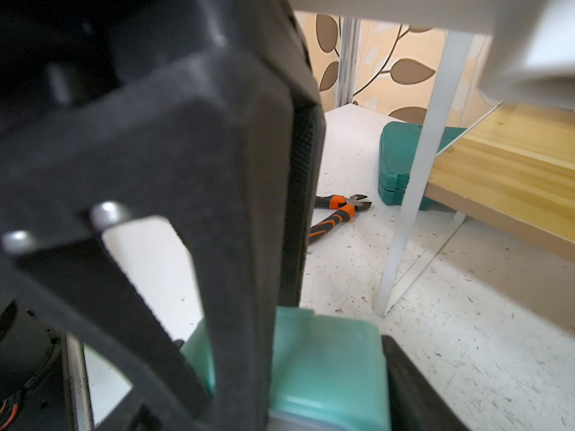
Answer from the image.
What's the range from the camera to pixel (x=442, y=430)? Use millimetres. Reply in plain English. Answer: From the lens, pixel (x=442, y=430) is about 64 mm away.
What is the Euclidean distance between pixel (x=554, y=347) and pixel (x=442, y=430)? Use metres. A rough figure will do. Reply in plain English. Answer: Pixel (x=554, y=347) and pixel (x=442, y=430) sit about 0.30 m from each other.
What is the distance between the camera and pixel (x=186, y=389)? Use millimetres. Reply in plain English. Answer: In camera coordinates, pixel (x=186, y=389) has a depth of 59 mm.
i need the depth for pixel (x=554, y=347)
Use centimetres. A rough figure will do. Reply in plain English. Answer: Pixel (x=554, y=347) has a depth from the camera of 26 cm.
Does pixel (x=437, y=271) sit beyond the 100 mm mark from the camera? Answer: yes
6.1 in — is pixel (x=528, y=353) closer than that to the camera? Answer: no
